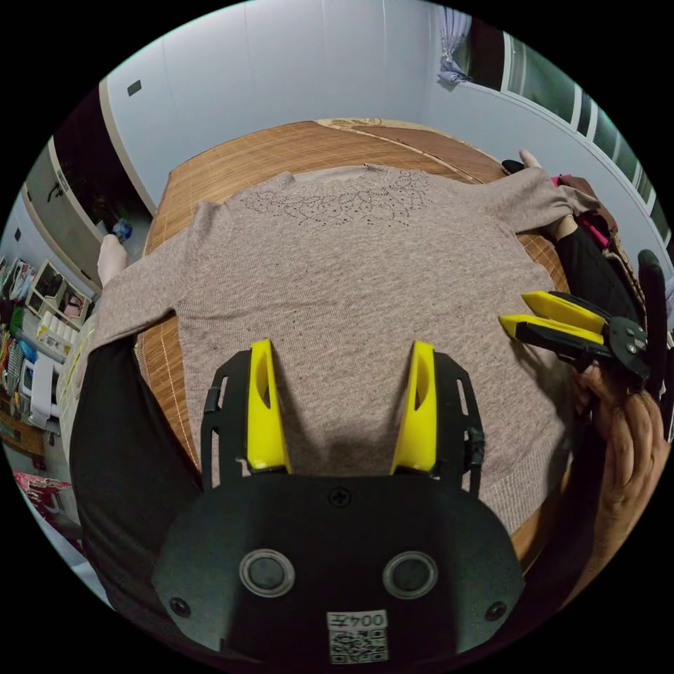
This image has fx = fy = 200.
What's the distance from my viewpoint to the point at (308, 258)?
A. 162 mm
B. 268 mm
B
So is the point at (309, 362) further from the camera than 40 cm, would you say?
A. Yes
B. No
B
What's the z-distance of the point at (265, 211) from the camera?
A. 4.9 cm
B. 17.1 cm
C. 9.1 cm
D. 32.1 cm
D
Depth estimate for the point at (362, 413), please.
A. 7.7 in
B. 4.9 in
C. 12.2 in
A
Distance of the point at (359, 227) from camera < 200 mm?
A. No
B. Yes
A
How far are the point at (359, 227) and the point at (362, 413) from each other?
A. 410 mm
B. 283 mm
B
